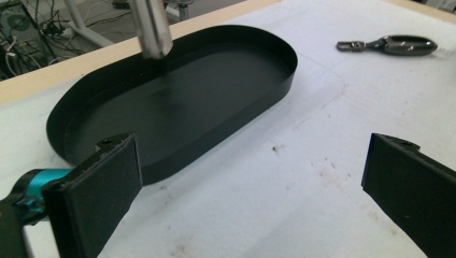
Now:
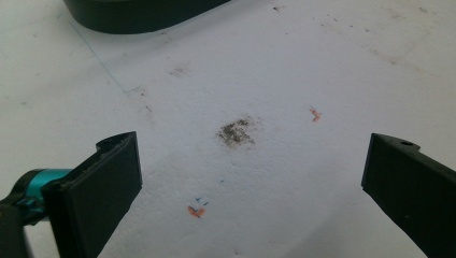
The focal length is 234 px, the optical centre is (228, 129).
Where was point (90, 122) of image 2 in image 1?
out of view
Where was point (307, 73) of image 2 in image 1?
[311, 250]
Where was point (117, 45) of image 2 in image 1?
hidden
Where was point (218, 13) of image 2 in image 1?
[218, 156]
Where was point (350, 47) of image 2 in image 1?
[350, 209]
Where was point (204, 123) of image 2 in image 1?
out of view
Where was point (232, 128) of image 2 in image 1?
out of view
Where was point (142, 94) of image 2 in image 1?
out of view
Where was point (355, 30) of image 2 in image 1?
[353, 182]
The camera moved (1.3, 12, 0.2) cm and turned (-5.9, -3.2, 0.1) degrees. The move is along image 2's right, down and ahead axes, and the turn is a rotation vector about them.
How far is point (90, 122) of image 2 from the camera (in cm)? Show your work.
Match in image 1: out of view, so can't triangulate
Depth by eye ≈ 16.0 cm
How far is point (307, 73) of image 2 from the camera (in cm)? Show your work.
Match in image 1: (311, 250)
Lens distortion: small
Corrected for the turn = (311, 250) rotated by (5.9, 3.2, -0.1) degrees = (322, 223)
Disparity in y = 223 - 73 = 150 px
Pixels from centre = 223 - 129 = 94 px
Depth = (focal length · move down - pixels from centre · move ahead) / disparity = (234 · 12 - 94 · 0.2) / 150 = (2808 - 18.8) / 150 = 2789.2 / 150 = 18.6 cm
